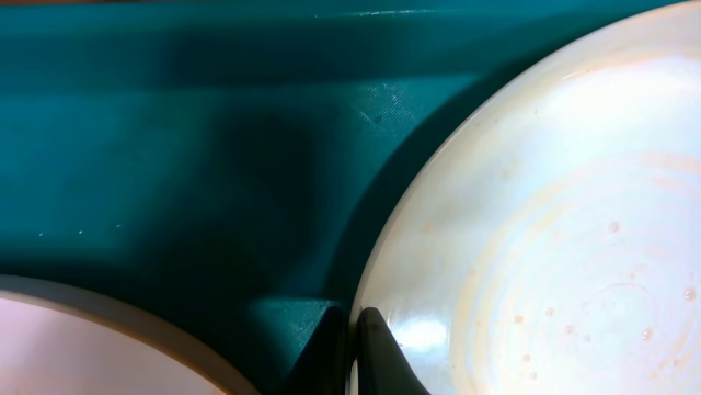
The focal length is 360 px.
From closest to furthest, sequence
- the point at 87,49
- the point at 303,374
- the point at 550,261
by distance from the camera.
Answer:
the point at 303,374, the point at 87,49, the point at 550,261

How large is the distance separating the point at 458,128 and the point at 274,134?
50 mm

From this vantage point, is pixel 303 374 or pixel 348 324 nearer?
pixel 303 374

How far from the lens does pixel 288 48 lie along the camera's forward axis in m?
0.091

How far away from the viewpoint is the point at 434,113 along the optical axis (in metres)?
0.100

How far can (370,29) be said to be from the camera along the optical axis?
0.303 feet

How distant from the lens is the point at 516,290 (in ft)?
0.363

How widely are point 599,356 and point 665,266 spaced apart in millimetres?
36

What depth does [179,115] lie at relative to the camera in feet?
0.303

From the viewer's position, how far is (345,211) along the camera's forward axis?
4.06 inches

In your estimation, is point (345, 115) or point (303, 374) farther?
point (345, 115)

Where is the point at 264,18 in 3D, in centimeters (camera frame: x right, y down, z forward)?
(-2.2, -4.5, 8.9)

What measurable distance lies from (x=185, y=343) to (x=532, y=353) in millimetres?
109

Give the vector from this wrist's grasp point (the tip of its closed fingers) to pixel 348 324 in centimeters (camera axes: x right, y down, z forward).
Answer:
(0.0, 0.3, 1.0)

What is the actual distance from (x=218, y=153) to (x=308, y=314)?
0.178ft

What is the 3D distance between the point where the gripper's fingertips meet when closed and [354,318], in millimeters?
9

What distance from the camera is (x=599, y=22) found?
0.098 metres

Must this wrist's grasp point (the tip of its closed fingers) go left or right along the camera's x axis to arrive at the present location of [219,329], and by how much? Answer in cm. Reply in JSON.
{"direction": "left", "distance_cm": 3.9}

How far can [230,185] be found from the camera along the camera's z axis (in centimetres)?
9.8

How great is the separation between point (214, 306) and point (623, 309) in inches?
5.16

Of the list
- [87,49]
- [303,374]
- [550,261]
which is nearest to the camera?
[303,374]

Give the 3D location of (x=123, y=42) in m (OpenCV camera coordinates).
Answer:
(-0.056, -0.038, 0.087)

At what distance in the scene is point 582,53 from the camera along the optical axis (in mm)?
96

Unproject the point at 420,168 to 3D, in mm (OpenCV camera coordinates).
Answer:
(20, -9, 104)

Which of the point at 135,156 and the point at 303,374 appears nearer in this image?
the point at 303,374

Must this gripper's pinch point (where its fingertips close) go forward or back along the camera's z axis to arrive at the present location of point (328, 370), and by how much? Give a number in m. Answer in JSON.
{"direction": "back", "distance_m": 0.033}

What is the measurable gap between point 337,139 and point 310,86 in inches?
0.63
